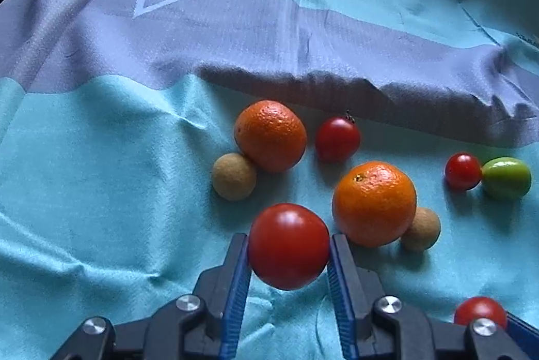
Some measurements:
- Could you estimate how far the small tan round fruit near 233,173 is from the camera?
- 6.6 inches
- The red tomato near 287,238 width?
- 1.1 inches
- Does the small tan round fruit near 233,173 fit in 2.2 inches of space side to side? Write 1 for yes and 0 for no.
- 1
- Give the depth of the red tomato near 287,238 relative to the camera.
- 4.1 inches
